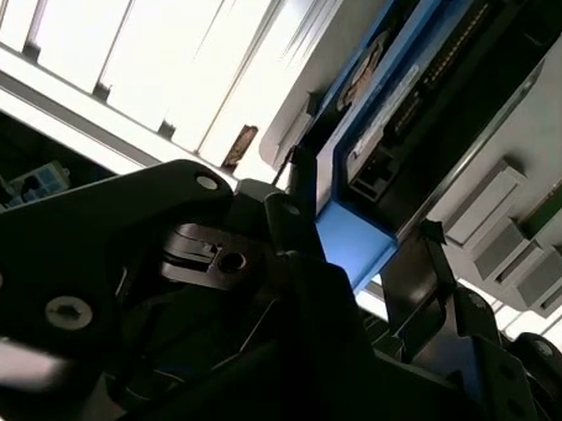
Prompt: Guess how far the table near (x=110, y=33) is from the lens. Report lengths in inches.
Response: 10.5

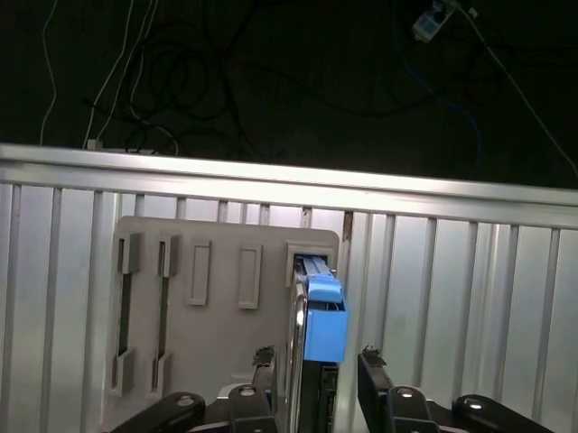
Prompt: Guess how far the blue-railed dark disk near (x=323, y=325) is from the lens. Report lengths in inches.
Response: 7.1

